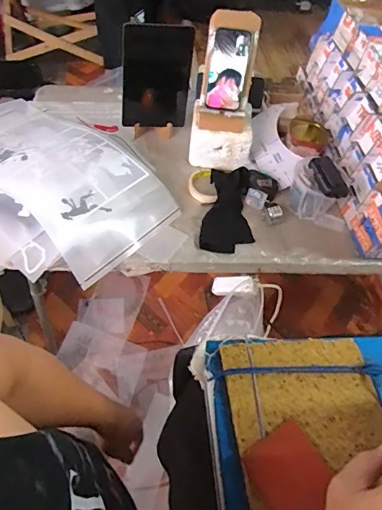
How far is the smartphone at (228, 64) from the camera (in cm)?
86.9
